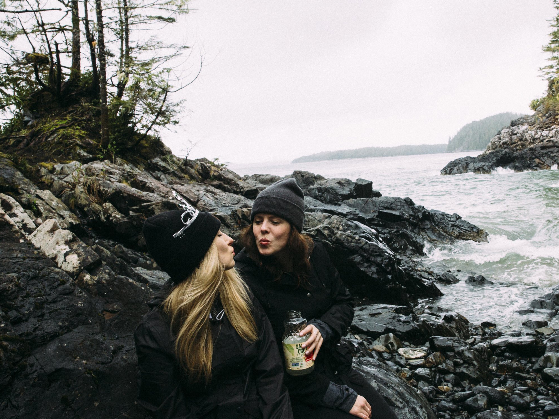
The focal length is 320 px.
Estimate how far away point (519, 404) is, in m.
4.375
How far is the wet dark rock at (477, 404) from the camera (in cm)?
432.0
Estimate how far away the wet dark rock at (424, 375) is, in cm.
501.2
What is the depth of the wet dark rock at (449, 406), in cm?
432.8
